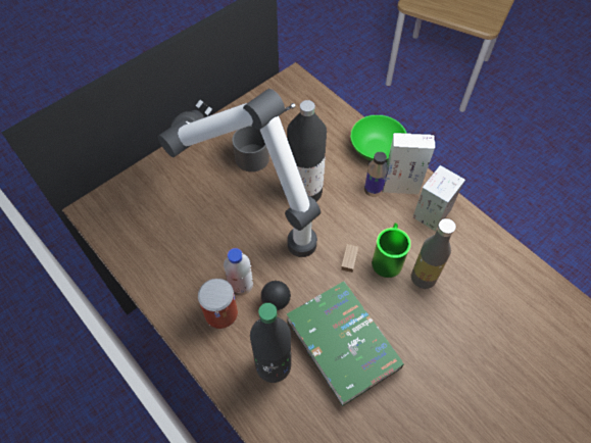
- Can you see whether point x=339, y=360 or the bottle at x=271, y=345 is farther from the camera? Reply in plain English.
- It would be point x=339, y=360.
- How far from the camera would you say the box at x=407, y=162 is? Round it. Reply in plain English.
- Roughly 4ft from the viewpoint.
- What's the distance to the block at x=349, y=258 from the camera position? Round it. Reply in plain English.
- The camera is 4ft from the block at x=349, y=258.
- What's the camera depth reading for point x=306, y=246? Round it. Reply in plain English.
- That's 4ft.
- depth of the ball at x=276, y=294
Round it. Reply in plain English.
- Roughly 4ft from the viewpoint.
